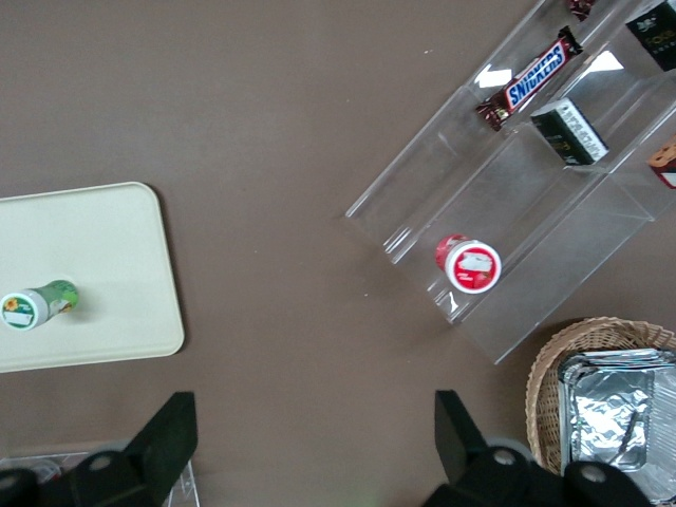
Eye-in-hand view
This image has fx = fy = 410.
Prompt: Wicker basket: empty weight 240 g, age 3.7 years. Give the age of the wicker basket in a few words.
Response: 3.7 years

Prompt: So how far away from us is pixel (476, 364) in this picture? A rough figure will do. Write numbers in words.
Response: twenty-four inches

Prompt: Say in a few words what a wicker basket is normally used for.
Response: holding or carrying items

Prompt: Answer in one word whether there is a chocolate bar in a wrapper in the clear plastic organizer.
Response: Yes

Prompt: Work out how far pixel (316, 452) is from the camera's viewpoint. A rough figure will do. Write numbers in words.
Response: twenty-six inches

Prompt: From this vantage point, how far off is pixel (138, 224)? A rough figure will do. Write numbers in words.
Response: twenty-four inches

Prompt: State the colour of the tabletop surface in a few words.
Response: greyish brown

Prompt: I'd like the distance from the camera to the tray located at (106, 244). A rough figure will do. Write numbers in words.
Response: twenty-four inches

